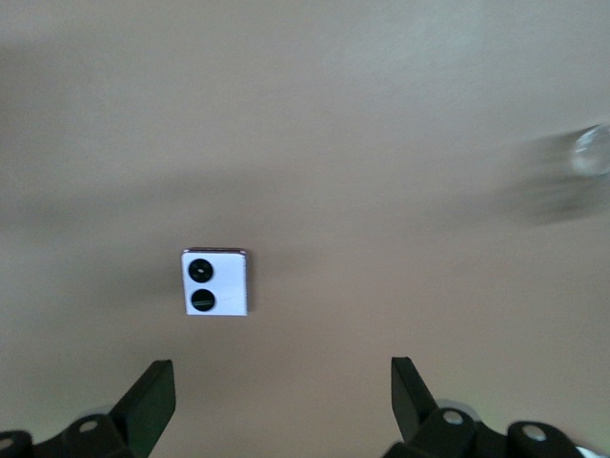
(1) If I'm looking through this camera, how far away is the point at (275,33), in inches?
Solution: roughly 14.7 inches
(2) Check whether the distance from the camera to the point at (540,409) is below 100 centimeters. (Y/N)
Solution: Y
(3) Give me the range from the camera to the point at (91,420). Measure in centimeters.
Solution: roughly 10.5 centimeters
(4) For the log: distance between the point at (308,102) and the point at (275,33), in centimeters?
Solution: roughly 7.4 centimeters
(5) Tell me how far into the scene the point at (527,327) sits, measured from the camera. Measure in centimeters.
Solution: roughly 47.7 centimeters
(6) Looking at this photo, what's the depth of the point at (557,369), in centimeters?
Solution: roughly 49.7 centimeters
